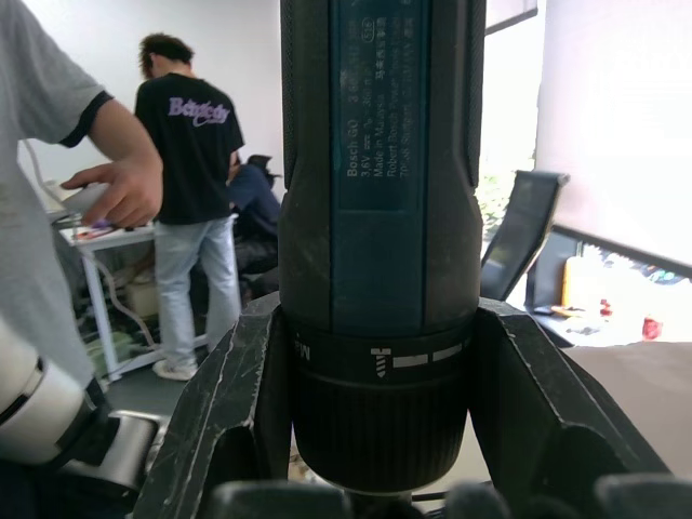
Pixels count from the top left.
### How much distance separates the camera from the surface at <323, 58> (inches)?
Approximately 2.6 in.

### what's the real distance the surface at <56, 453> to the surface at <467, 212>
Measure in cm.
Approximately 34.8 cm.

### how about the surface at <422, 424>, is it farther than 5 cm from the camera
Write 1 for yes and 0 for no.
1

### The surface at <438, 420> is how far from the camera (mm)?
Approximately 78 mm.

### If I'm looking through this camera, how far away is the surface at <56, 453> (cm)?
Approximately 29.4 cm.

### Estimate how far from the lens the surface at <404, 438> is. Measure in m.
Approximately 0.077 m.

